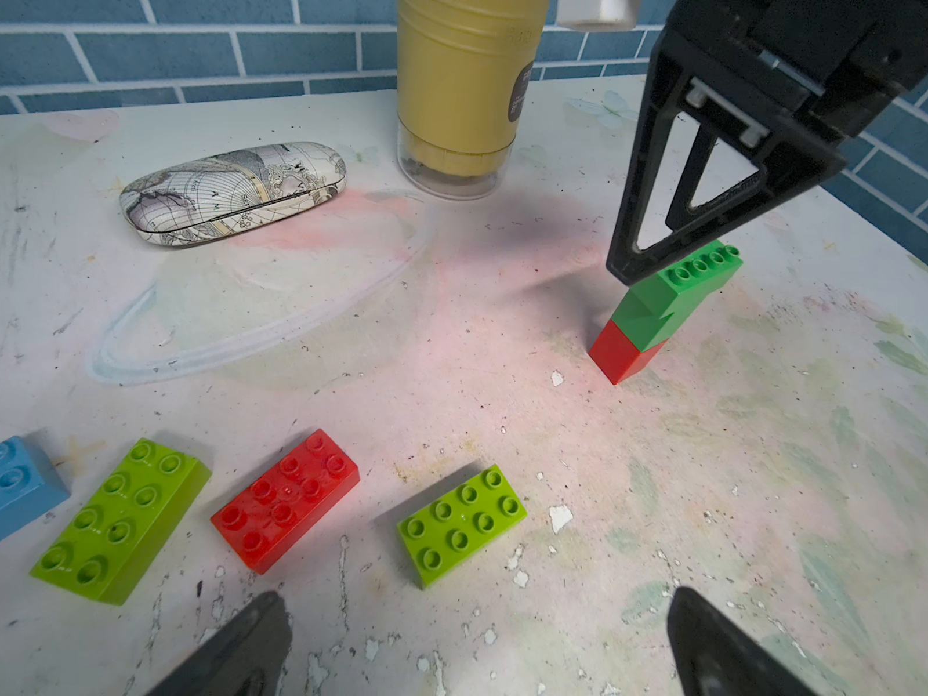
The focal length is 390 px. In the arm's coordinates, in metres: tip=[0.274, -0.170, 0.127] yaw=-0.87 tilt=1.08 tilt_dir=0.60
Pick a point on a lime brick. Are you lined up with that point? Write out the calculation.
Lime brick: pixel (478, 511)
Going straight down, the gripper lands at: (430, 628)
Offset right in the image ≈ 0.020 m
Offset up in the image ≈ 0.049 m
Image right, in the arm's axes = (cos(yaw), sin(yaw)) = (cos(-0.87), sin(-0.87)) = (0.645, -0.764)
Image up, in the arm's axes = (-sin(yaw), cos(yaw)) = (0.764, 0.645)
Move = offset right × image right + offset up × image up = 0.020 × (0.645, -0.764) + 0.049 × (0.764, 0.645) = (0.050, 0.016) m
Target = tip + move = (0.274, -0.170) + (0.050, 0.016) = (0.324, -0.154) m
Length of the move = √(0.050² + 0.016²) = 0.052 m
Lined up (within 0.02 m)? 0.052 ≥ 0.02, so no
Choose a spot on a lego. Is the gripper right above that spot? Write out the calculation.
Lego: pixel (95, 561)
Going straight down, the gripper lands at: (430, 628)
Offset right in the image ≈ -0.148 m
Offset up in the image ≈ 0.022 m
Image right, in the arm's axes = (cos(yaw), sin(yaw)) = (cos(-0.87), sin(-0.87)) = (0.645, -0.764)
Image up, in the arm's axes = (-sin(yaw), cos(yaw)) = (0.764, 0.645)
Move = offset right × image right + offset up × image up = -0.148 × (0.645, -0.764) + 0.022 × (0.764, 0.645) = (-0.079, 0.127) m
Target = tip + move = (0.274, -0.170) + (-0.079, 0.127) = (0.195, -0.043) m
Length of the move = √((-0.079)² + 0.127²) = 0.150 m
Lined up (within 0.02 m)? 0.150 ≥ 0.02, so no
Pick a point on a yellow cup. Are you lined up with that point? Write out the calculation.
Yellow cup: pixel (466, 42)
Going straight down, the gripper lands at: (430, 628)
Offset right in the image ≈ -0.007 m, ignoring height (the point only appears right of the landing spot because of the viewpoint)
Offset up in the image ≈ 0.319 m
Image right, in the arm's axes = (cos(yaw), sin(yaw)) = (cos(-0.87), sin(-0.87)) = (0.645, -0.764)
Image up, in the arm's axes = (-sin(yaw), cos(yaw)) = (0.764, 0.645)
Move = offset right × image right + offset up × image up = -0.007 × (0.645, -0.764) + 0.319 × (0.764, 0.645) = (0.239, 0.211) m
Target = tip + move = (0.274, -0.170) + (0.239, 0.211) = (0.513, 0.041) m
Length of the move = √(0.239² + 0.211²) = 0.319 m
Lined up (within 0.02 m)? 0.319 ≥ 0.02, so no
